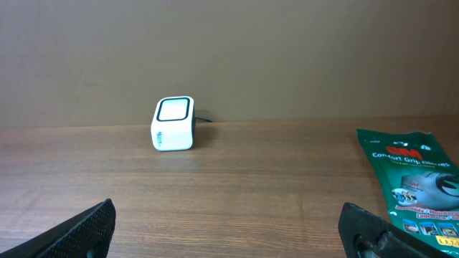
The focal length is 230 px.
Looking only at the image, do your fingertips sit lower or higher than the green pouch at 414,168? lower
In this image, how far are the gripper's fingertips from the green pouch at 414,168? 438 millimeters
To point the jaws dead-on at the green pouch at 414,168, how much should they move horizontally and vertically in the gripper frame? right: 317 millimeters; down: 153 millimeters
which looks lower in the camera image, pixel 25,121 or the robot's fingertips the robot's fingertips
